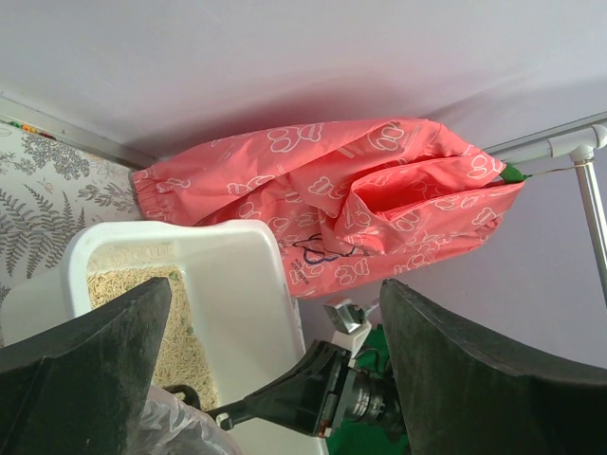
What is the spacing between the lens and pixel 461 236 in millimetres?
695

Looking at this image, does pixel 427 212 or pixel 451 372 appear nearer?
pixel 451 372

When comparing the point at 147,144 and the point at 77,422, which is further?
the point at 147,144

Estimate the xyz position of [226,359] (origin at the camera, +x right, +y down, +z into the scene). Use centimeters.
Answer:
(-10.8, 18.3, 55.8)

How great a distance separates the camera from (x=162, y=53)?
0.40 m

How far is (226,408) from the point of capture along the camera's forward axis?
1.445ft

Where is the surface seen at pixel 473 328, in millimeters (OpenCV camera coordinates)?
(40, 24, 98)

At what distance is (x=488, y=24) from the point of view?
1.489ft

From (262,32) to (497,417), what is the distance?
403mm

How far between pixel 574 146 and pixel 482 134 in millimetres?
220

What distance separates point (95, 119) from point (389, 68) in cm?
36.5

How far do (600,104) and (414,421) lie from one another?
2.654 ft

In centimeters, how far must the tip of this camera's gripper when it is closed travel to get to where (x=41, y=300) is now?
24.3

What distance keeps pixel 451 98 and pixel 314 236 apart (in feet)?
0.99

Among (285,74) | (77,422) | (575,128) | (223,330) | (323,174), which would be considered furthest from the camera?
(575,128)

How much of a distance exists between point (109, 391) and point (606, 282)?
2.150ft

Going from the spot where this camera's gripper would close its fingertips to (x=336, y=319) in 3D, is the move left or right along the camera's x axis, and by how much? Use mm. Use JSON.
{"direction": "right", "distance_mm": 49}

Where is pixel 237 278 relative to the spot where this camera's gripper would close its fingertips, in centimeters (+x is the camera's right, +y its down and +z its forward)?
(-7.9, 4.8, 39.6)

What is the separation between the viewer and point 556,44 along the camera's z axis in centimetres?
51.7

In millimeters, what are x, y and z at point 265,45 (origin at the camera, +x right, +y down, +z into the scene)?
(-40, -187, 417)

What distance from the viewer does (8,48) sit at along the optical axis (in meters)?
0.36

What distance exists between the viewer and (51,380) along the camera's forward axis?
0.228 feet

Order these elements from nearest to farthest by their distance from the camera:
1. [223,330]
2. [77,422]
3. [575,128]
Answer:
[77,422] < [223,330] < [575,128]

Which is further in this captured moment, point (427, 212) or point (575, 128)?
point (575, 128)

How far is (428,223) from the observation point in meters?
0.60

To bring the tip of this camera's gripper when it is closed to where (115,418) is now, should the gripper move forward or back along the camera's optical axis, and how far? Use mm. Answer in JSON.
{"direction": "back", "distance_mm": 52}

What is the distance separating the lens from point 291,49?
432 millimetres
